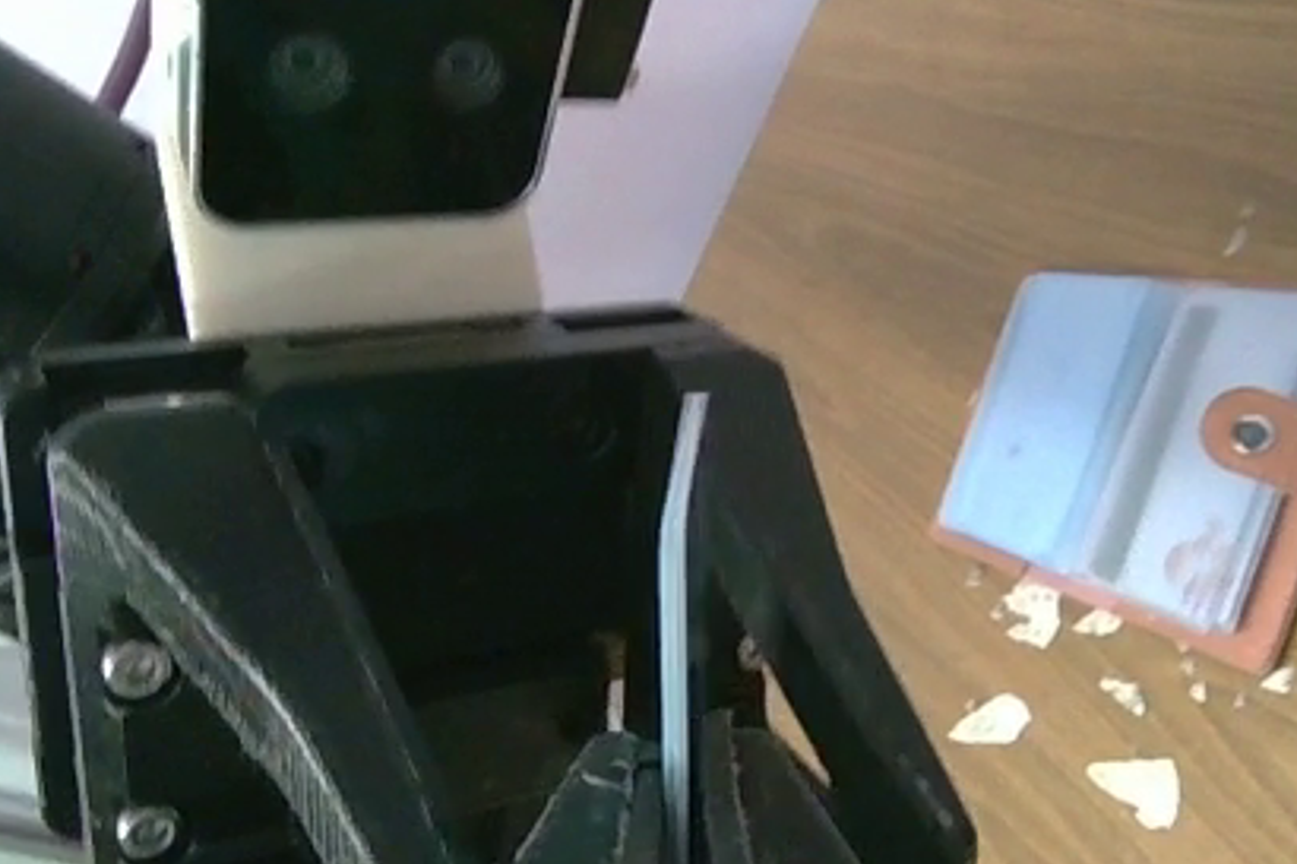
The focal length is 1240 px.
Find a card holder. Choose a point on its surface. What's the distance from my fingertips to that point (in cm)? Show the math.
Where the fingertips would meet: pixel (685, 794), depth ~ 9.6 cm
Card holder: pixel (1162, 457), depth ~ 35.4 cm
Forward = object depth - fingertip depth = 35.4 - 9.6 = 25.8 cm
Right of the fingertips ~ 13.8 cm
Down from the fingertips ~ -0.8 cm
Distance = sqrt(forward**2 + right**2 + down**2) = sqrt(25.8**2 + 13.8**2 + (-0.8)**2) = 29.3 cm
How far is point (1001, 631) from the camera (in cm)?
40.6
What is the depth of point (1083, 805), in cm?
34.8
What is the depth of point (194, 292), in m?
0.160
